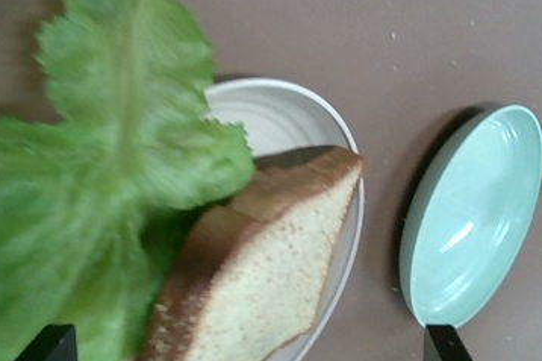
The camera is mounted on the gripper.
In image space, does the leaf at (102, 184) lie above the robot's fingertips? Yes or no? yes
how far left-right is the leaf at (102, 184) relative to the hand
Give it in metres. left by 0.056 metres
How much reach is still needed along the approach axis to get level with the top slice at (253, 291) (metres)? 0.078 metres
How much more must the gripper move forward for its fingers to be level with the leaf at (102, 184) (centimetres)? 4.6 centimetres
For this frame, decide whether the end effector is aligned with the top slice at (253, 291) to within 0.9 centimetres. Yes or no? no
